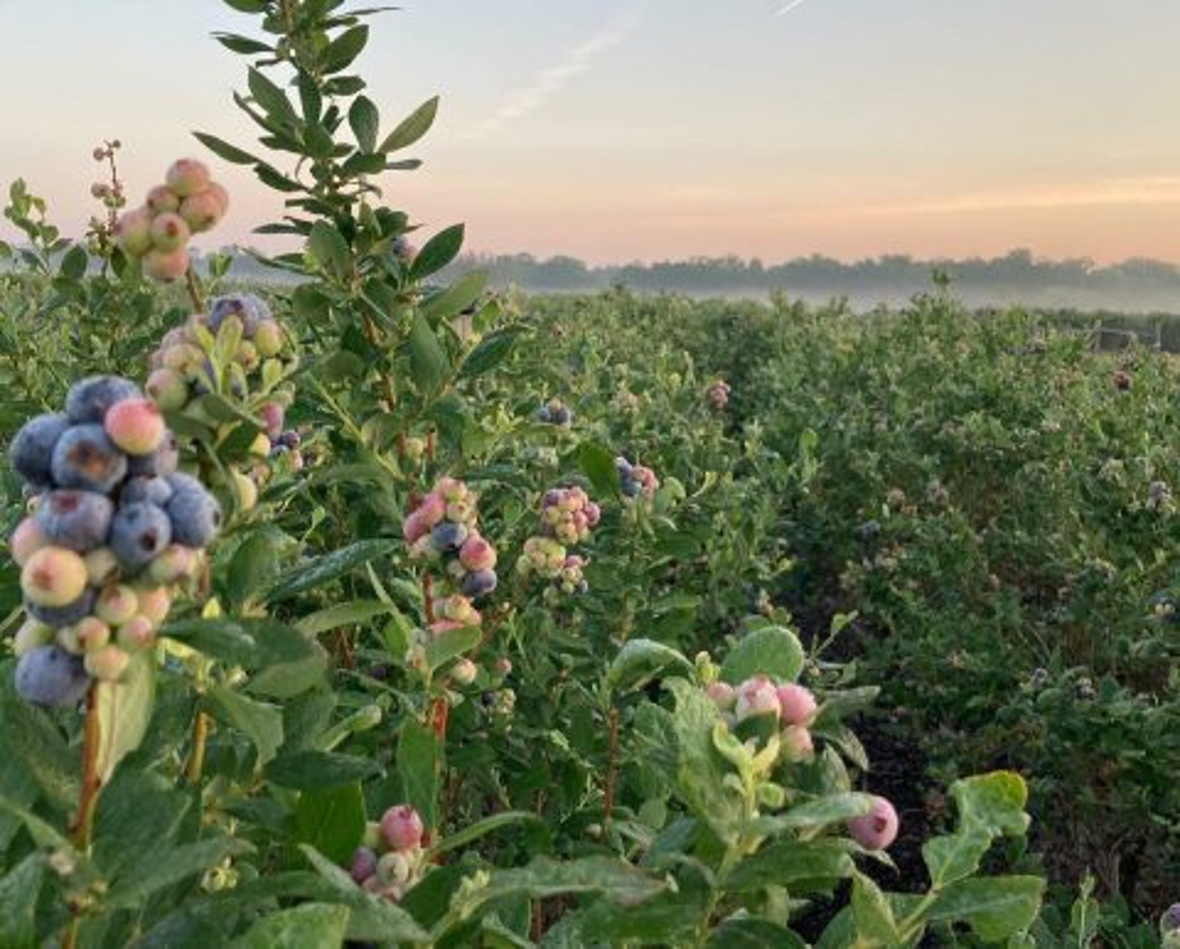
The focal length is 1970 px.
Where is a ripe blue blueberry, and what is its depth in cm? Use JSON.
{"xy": [74, 519], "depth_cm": 42.9}
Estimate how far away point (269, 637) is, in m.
0.497
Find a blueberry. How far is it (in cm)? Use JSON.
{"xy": [87, 460], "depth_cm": 43.4}
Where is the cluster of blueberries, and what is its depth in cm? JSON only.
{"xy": [102, 537], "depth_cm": 43.5}
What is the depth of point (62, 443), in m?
0.436
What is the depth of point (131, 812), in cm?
47.7
